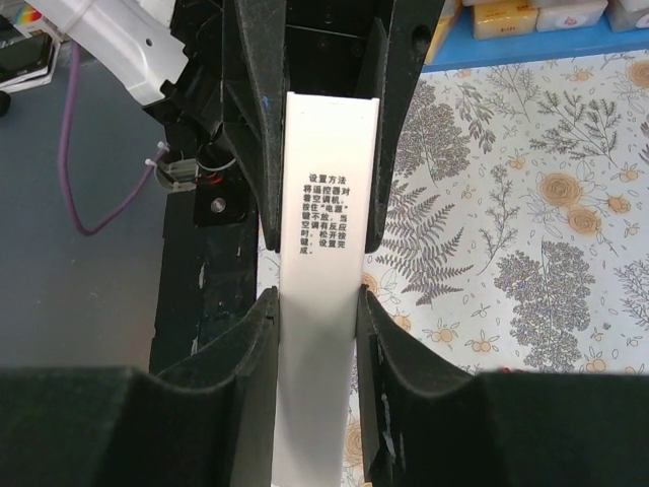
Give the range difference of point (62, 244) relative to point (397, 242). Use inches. 3.9
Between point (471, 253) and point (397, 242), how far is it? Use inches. 3.0
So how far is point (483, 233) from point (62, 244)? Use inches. 20.9
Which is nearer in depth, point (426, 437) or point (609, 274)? point (426, 437)
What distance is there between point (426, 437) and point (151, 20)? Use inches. 16.5
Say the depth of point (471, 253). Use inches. 16.2
